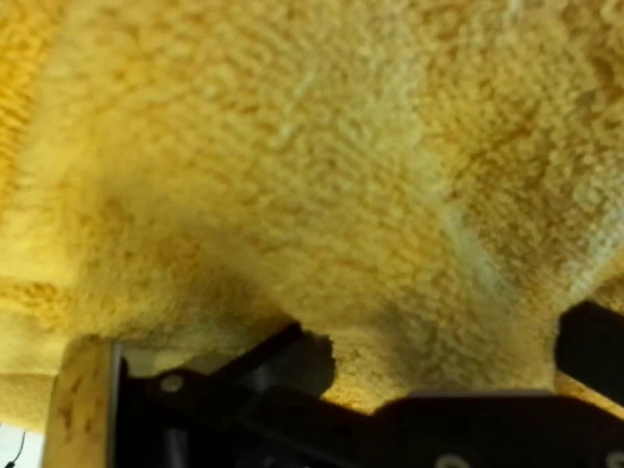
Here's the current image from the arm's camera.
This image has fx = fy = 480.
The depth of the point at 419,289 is 11 centimetres.
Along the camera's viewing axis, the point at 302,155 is 10 centimetres out.
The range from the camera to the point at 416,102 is 10 centimetres.
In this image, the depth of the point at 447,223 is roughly 11 centimetres.
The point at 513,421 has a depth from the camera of 9 centimetres.
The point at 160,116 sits 10 centimetres from the camera.
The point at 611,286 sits 12 centimetres from the camera.
